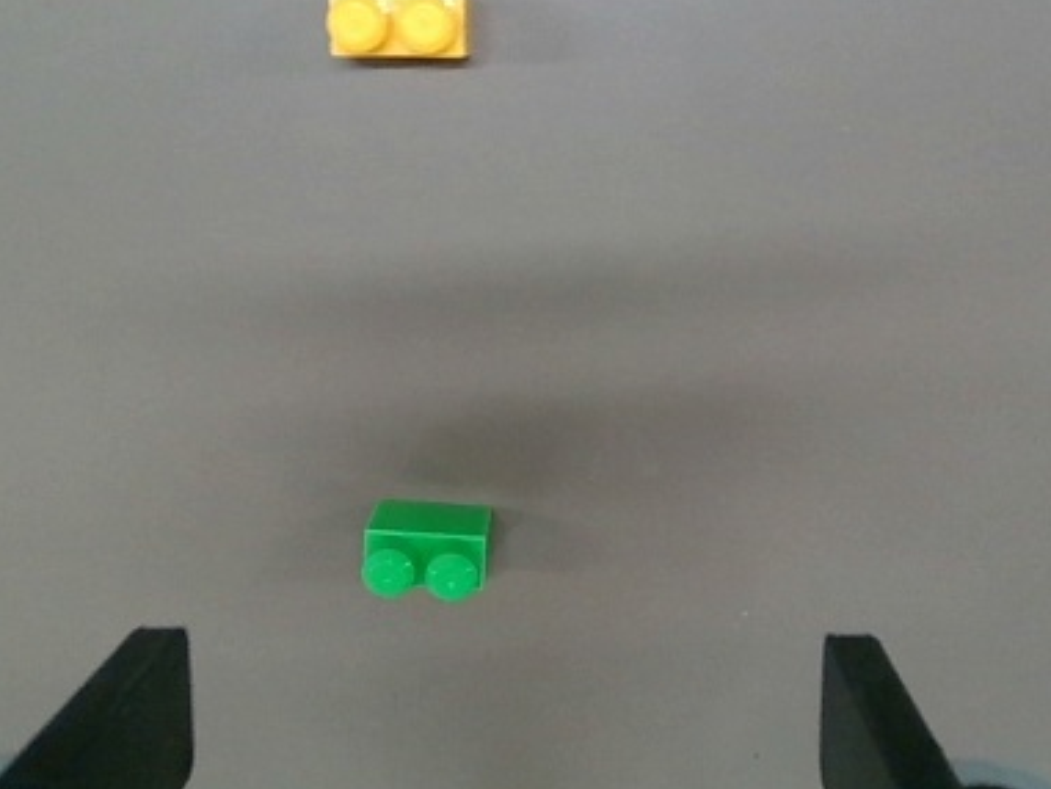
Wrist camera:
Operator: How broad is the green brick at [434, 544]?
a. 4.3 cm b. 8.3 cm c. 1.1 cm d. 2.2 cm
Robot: a. 4.3 cm
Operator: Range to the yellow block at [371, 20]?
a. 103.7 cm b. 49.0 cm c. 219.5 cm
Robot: b. 49.0 cm
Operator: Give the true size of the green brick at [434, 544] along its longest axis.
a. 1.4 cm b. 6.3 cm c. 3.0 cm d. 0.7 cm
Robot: b. 6.3 cm
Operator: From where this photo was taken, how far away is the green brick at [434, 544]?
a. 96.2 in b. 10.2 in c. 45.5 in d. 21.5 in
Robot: d. 21.5 in
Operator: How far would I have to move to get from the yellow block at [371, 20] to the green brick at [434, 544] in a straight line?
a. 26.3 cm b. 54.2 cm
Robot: a. 26.3 cm
